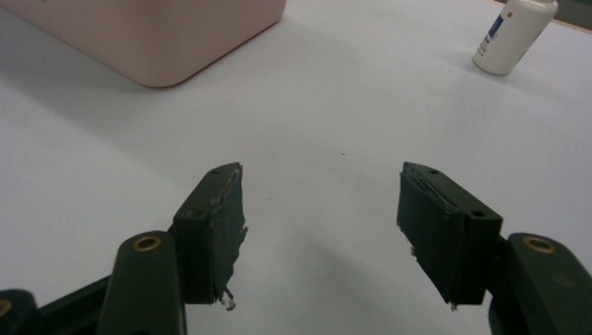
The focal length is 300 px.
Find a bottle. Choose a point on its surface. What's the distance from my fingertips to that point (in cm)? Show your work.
Where the fingertips would meet: at (319, 184), depth ≈ 11.2 cm
Bottle: at (513, 35), depth ≈ 21.3 cm
Ahead = object depth − fingertip depth = 21.3 − 11.2 = 10.1 cm
Right of the fingertips ≈ 14.5 cm
Down from the fingertips ≈ -9.9 cm
Distance = √(ahead² + right² + down²) = √(10.1² + 14.5² + (-9.9)²) = 20.3 cm
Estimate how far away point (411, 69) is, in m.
0.231
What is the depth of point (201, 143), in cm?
16.4
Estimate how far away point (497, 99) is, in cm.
21.8
